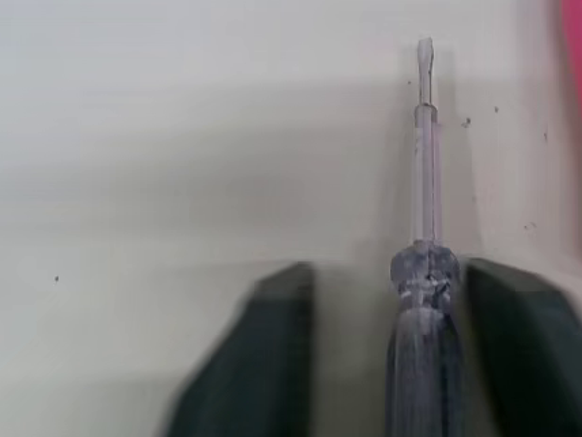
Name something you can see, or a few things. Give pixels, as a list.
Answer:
- clear screwdriver (423,191)

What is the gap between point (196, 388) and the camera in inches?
2.69

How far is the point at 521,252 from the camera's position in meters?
0.10

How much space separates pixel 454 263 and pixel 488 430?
0.094ft

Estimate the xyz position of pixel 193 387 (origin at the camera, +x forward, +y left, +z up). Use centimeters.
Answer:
(6.9, 1.2, -2.1)

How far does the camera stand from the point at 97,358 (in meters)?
0.10

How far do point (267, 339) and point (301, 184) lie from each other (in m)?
0.04

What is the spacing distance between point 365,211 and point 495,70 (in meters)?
0.05

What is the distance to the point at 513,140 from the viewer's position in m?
0.11

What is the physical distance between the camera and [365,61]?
0.415 feet

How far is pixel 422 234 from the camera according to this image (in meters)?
0.10

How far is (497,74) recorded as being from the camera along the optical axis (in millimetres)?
121

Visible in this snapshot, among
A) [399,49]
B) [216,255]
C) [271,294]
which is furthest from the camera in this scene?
[399,49]

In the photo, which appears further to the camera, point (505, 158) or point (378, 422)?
point (505, 158)

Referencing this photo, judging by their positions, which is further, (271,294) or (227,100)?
(227,100)

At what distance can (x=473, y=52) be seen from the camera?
12.5 cm

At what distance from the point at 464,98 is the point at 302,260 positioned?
5.3 cm

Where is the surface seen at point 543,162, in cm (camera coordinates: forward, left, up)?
(10.8, -5.3, 1.2)
